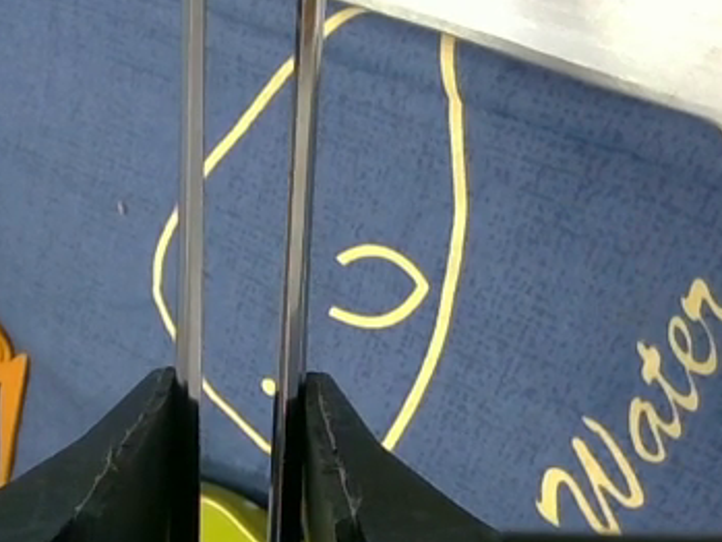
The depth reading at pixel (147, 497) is 10 centimeters.
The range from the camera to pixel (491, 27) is 22 centimeters.
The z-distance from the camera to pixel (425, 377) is 25 centimeters.
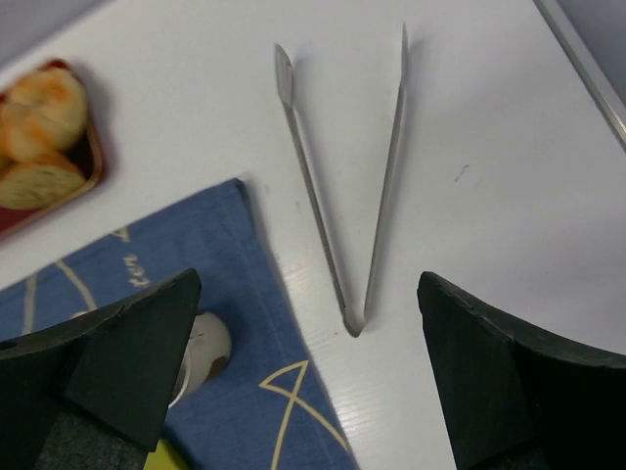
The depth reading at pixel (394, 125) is 35 centimeters.
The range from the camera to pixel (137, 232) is 40 centimeters.
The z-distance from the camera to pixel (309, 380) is 35 centimeters.
